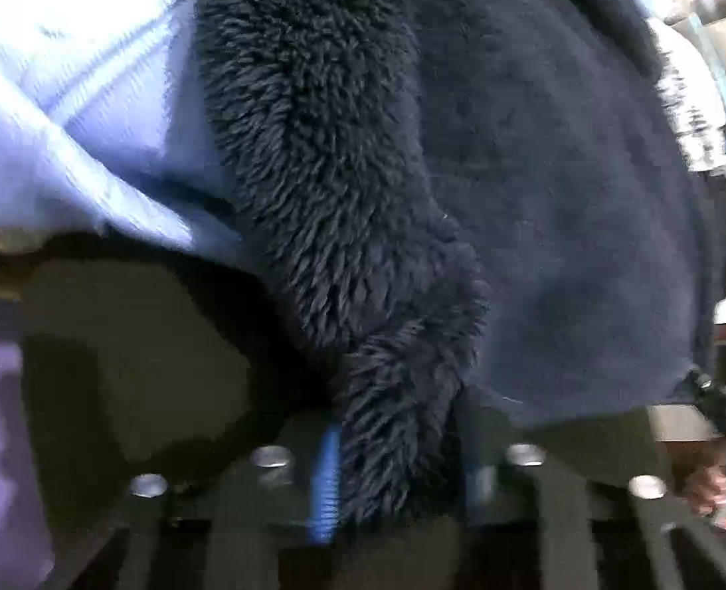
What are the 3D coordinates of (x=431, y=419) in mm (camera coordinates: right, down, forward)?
(16, 31, 96)

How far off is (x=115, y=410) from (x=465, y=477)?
0.301ft

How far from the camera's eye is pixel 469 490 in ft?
0.230

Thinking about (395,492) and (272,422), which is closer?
(395,492)

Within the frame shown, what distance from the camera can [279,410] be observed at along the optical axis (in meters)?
0.122

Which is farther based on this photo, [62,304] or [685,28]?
[685,28]

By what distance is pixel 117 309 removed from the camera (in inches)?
3.97

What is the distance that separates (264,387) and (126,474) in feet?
0.168

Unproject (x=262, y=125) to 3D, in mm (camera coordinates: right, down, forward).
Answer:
(-26, -42, 95)

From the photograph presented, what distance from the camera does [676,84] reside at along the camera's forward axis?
0.461m

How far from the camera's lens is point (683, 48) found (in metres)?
0.444

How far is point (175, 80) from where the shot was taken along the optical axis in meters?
0.098

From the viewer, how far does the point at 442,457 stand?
3.73 inches

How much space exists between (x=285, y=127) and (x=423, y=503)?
3.93 inches

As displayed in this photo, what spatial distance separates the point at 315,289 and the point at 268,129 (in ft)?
0.139

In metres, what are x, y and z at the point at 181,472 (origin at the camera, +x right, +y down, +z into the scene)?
(-0.053, 0.051, 0.102)

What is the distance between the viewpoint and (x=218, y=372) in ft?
0.374

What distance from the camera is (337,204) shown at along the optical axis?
0.321ft

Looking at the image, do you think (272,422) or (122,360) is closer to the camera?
(122,360)

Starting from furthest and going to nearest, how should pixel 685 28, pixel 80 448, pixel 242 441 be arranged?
pixel 685 28, pixel 242 441, pixel 80 448

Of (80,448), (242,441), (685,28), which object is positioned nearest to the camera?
(80,448)

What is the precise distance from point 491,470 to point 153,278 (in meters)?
0.101
